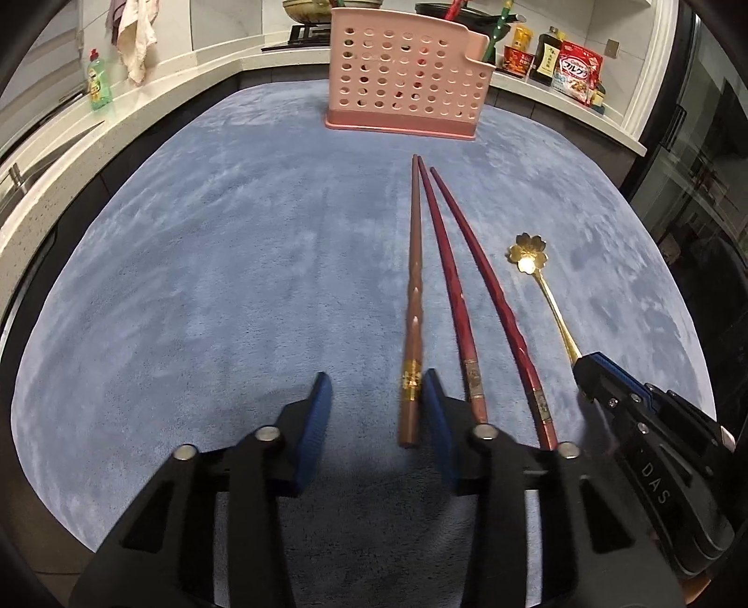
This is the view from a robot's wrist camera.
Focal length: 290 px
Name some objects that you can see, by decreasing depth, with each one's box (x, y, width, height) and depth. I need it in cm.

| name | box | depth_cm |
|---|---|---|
| dark red chopstick | [417, 156, 71, 267] | 13.6 |
| brown wooden chopstick | [398, 155, 25, 293] | 11.6 |
| dark red chopstick | [431, 167, 127, 283] | 11.2 |

